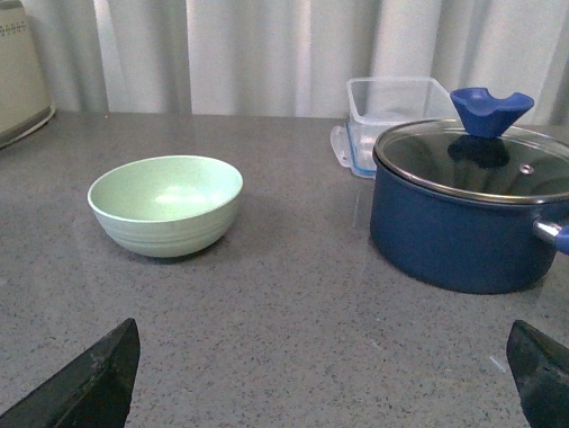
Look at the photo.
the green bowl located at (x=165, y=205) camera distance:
0.449 m
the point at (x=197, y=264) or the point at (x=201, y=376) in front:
the point at (x=201, y=376)
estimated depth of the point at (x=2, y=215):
0.463 m
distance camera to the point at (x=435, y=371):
0.284 m
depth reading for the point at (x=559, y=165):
0.351 m
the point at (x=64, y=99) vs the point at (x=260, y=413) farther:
the point at (x=64, y=99)
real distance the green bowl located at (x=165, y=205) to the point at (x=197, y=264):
0.092 m
